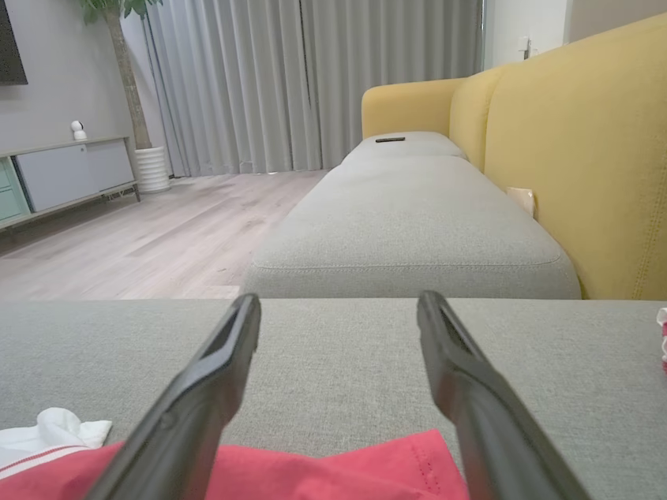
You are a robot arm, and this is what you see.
**Question:** Is the yellow backrest at (657, 140) located more distant from the camera compared to the surface at (91, 184)? Write 1 for yes and 0 for no.
**Answer:** 0

**Question:** Is the surface at (348, 386) located more distant from the camera compared to the surface at (389, 9)? Write 1 for yes and 0 for no.
**Answer:** 0

**Question:** How far into the scene is the surface at (646, 105), counting from the camera (metres)?
**Answer:** 0.48 m

**Question:** Report the depth value at the surface at (657, 68). (in metres)
**Answer:** 0.47 m

**Question:** From the camera, how far is the surface at (424, 86) (metres)?
**Answer:** 2.69 m

**Question:** Distance of the surface at (164, 44) from the lens (metres)?
**Answer:** 3.74 m

